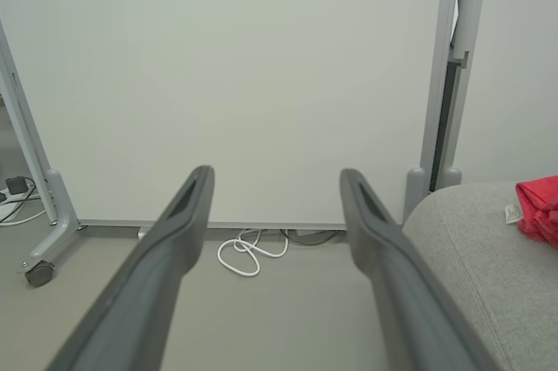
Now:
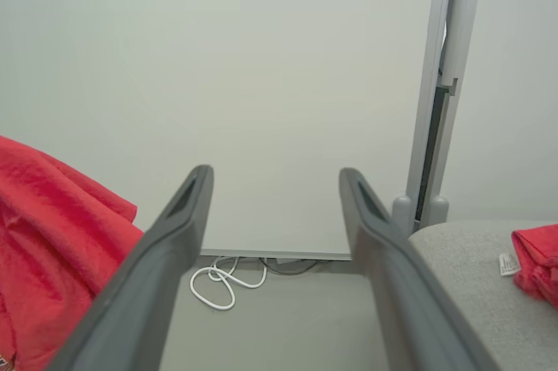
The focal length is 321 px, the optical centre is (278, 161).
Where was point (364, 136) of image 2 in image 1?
[379, 111]
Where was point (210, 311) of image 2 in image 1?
[236, 278]
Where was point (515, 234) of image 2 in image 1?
[518, 186]
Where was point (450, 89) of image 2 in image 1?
[461, 63]
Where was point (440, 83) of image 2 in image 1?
[452, 58]
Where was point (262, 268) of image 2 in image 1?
[284, 240]
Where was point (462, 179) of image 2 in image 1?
[475, 149]
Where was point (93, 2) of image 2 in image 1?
out of view
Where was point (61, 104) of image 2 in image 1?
[94, 91]
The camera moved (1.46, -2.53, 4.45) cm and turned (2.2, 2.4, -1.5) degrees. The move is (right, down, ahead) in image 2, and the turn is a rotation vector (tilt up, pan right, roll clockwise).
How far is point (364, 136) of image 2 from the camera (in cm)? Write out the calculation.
Match in image 1: (379, 111)
Lens distortion: small
Without the rotation = (379, 111) rotated by (-2.2, -2.4, 1.5) degrees = (365, 127)
Disparity in y = 127 − 136 = -9 px, too small to triangulate
Depth ≈ 67.0 cm
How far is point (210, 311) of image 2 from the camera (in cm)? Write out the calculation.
Match in image 1: (236, 278)
Lens distortion: small
Without the rotation = (236, 278) rotated by (-2.2, -2.4, 1.5) degrees = (218, 292)
Disparity in y = 292 − 311 = -19 px
Pixels from centre = 292 − 161 = 131 px
Depth = (focal length × move down − pixels from centre × move ahead) ÷ disparity = (321 × (-2.53) − 131 × 4.45) ÷ (-19) = (-812.13 − 582.95) ÷ (-19) = -1395.08 ÷ (-19) = 73.4 cm
